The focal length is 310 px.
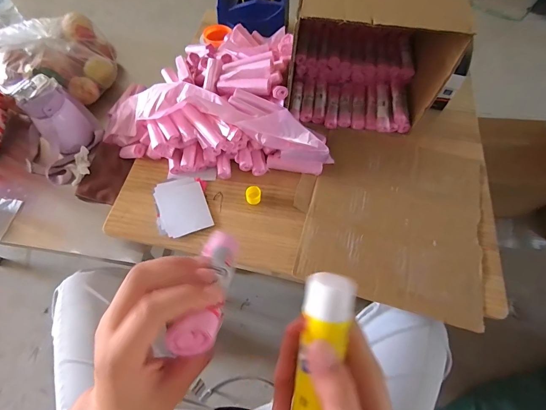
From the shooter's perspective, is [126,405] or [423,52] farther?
[423,52]

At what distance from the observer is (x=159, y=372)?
210mm

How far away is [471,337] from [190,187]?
976 millimetres

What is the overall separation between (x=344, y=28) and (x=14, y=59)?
0.824 m

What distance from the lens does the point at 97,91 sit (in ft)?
2.654

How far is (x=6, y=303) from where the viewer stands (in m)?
1.108

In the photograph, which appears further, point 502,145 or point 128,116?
point 502,145

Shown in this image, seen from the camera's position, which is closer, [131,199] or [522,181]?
[131,199]

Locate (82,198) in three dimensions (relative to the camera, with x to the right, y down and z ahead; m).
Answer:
(-0.448, -0.017, 0.707)

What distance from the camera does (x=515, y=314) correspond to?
3.351 feet

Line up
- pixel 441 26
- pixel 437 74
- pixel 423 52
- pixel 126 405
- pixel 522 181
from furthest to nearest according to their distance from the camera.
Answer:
pixel 522 181
pixel 423 52
pixel 437 74
pixel 441 26
pixel 126 405

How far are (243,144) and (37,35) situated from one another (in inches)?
24.95

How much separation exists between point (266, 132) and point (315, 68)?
0.868 feet

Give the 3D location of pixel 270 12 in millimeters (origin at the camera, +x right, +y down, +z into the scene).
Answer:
(-7, -524, 837)

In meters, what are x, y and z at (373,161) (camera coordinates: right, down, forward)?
(0.220, -0.098, 0.703)

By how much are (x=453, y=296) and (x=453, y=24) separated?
0.461 m

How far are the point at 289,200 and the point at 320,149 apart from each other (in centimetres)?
13.8

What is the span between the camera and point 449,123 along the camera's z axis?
2.590ft

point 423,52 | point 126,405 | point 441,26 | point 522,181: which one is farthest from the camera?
point 522,181

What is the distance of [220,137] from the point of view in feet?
2.095

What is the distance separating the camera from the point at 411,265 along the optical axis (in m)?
0.603

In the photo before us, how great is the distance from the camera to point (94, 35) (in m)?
0.841

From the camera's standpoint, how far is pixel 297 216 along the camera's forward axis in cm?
64.8
